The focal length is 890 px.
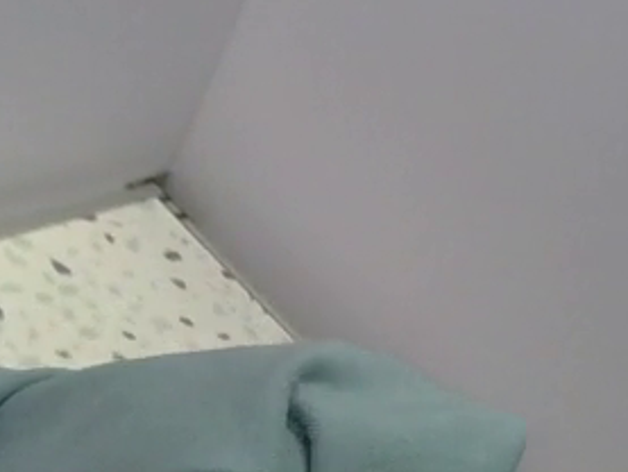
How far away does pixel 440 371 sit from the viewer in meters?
0.86

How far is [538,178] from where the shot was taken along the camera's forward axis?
2.504 ft

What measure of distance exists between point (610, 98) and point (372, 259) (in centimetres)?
27.7

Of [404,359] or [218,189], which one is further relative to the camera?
[218,189]

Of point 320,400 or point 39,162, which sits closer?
point 320,400

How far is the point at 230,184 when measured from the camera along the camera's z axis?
38.21 inches

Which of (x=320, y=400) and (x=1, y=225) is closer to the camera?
(x=320, y=400)

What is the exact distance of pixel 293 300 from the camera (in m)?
0.95

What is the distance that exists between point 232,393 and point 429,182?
2.276 feet

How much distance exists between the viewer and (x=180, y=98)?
0.93m

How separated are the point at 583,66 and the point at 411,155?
0.18m

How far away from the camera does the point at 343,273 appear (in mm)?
906

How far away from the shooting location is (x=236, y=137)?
95.1cm

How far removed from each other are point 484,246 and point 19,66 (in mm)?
423

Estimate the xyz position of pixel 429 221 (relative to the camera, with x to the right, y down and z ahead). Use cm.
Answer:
(10.8, -1.2, 83.5)

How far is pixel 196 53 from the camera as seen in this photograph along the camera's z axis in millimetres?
897

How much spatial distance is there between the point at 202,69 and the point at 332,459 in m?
0.82

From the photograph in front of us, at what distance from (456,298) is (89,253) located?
1.146 ft

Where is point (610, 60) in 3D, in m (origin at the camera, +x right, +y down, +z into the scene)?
(0.232, -0.135, 0.708)

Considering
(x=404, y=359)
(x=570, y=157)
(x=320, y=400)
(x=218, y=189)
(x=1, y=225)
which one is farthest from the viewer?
(x=218, y=189)

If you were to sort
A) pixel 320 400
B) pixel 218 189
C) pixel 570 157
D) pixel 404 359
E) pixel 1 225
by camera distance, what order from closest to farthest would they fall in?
1. pixel 320 400
2. pixel 570 157
3. pixel 1 225
4. pixel 404 359
5. pixel 218 189

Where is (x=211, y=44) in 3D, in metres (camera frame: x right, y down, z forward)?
(-0.101, -0.187, 0.908)

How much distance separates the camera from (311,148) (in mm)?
897
